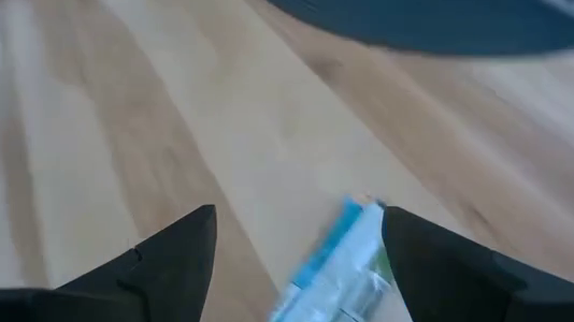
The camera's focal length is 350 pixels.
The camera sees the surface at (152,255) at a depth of 6.9cm.
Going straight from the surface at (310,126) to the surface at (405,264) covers 12.9cm.
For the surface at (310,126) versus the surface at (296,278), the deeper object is the surface at (310,126).
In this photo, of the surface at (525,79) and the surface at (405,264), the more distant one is the surface at (525,79).
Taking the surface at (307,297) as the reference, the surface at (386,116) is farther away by 7.5cm.
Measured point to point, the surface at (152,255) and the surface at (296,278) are 8.5cm apart.
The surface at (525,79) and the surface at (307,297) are 19.7cm apart.
